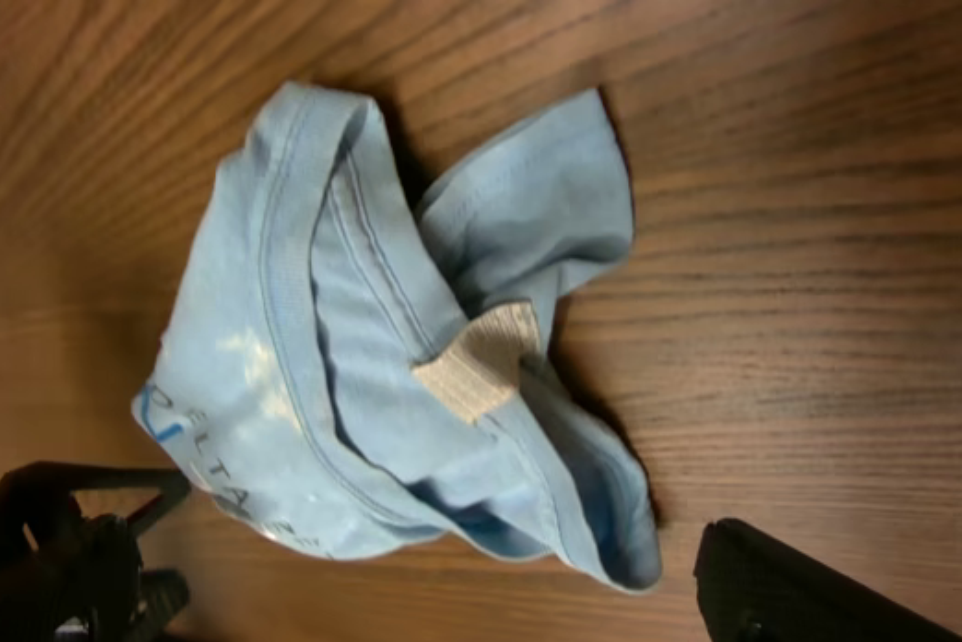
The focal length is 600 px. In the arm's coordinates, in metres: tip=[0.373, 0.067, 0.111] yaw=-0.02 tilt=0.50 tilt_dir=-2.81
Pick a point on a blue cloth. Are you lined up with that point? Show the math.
Blue cloth: pixel (338, 285)
Spot straight below the gripper: (592, 255)
Offset right in the picture ≈ -0.072 m
Offset up in the picture ≈ -0.013 m
Picture right, in the arm's axes = (cos(yaw), sin(yaw)) = (cos(-0.02), sin(-0.02)) = (1.000, -0.020)
Picture up, in the arm's axes = (-sin(yaw), cos(yaw)) = (0.020, 1.000)
Move = offset right × picture right + offset up × picture up = -0.072 × (1.000, -0.020) + (-0.013) × (0.020, 1.000) = (-0.072, -0.012) m
Goal = tip + move = (0.373, 0.067) + (-0.072, -0.012) = (0.301, 0.055) m
Length of the move = √((-0.072)² + (-0.012)²) = 0.073 m
Lined up (within 0.02 m)? 0.073 ≥ 0.02, so no
